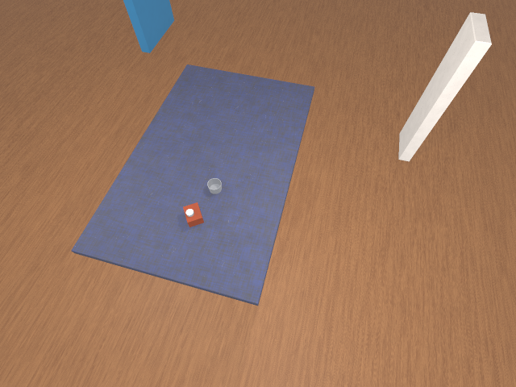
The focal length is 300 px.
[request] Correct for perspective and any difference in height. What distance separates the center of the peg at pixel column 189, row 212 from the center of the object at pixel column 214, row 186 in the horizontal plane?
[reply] 0.15 meters
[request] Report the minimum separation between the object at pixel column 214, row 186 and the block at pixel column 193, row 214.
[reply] 0.07 meters
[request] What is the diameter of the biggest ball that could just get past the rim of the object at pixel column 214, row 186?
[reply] 0.05 meters
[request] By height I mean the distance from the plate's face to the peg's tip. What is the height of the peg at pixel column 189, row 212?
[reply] 0.01 meters
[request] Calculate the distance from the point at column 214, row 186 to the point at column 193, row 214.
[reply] 0.16 meters
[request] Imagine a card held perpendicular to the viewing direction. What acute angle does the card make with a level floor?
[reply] 31 degrees
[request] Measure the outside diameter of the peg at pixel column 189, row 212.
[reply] 0.03 meters
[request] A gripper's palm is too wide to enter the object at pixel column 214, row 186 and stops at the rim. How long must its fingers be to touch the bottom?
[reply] 0.03 meters
